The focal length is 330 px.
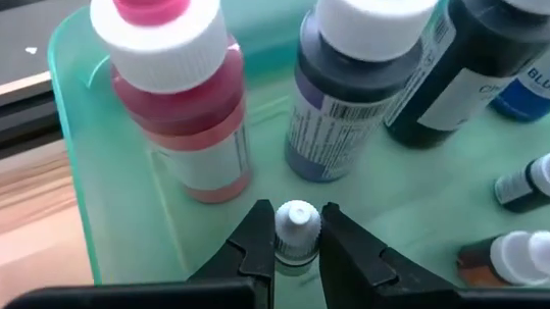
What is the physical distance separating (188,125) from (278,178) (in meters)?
0.08

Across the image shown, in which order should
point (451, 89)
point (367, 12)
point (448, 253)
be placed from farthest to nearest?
point (448, 253), point (451, 89), point (367, 12)

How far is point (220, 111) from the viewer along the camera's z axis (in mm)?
83

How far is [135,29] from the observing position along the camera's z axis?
0.06 meters

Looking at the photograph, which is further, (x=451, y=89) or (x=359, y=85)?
(x=451, y=89)

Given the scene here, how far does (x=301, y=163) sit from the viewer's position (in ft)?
0.47

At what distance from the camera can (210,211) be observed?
5.77 inches

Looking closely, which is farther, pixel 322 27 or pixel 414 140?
pixel 414 140

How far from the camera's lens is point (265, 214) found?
3.71 inches

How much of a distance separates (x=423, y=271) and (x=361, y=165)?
3.80 inches

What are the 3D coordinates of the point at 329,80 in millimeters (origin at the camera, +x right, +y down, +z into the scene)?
(15, -20, 91)

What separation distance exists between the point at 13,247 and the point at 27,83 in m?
0.09

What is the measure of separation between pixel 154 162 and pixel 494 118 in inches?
6.81

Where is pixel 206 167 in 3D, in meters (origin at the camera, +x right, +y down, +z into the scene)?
(-0.022, 0.004, 0.108)

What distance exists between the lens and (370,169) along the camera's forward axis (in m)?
0.16

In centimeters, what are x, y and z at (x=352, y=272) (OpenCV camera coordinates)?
(1.7, 2.6, 7.0)

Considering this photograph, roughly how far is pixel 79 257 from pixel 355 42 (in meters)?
0.14

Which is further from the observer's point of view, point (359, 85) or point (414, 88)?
point (414, 88)

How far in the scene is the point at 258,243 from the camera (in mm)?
75

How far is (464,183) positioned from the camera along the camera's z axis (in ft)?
0.51

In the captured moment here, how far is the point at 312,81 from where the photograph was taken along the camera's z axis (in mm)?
96

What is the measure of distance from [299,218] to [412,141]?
3.61 inches

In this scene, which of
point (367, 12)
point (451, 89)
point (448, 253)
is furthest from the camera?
point (448, 253)
